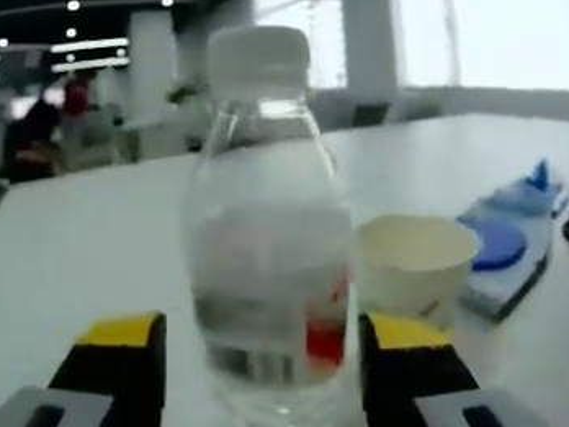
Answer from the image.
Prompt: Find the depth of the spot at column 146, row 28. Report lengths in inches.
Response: ~185.7 inches

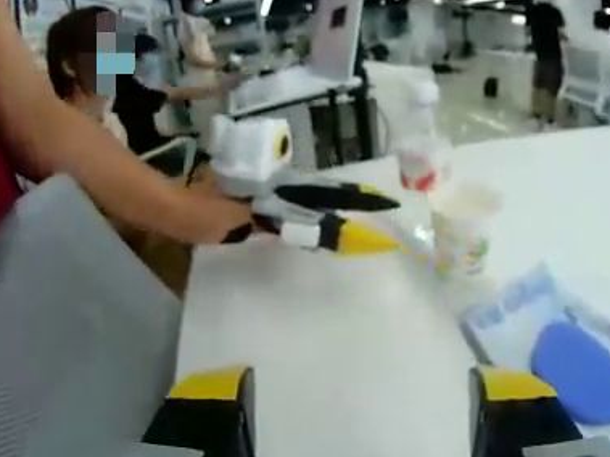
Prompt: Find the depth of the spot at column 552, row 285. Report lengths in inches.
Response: ~9.8 inches

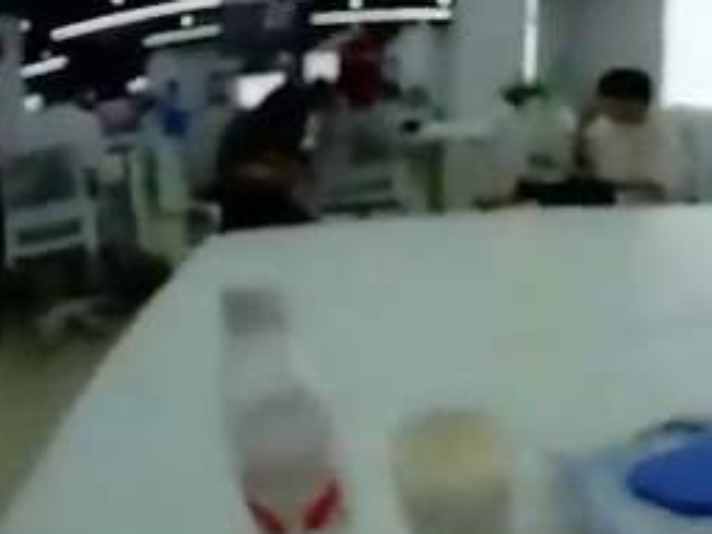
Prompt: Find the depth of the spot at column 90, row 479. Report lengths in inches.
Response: ~16.3 inches

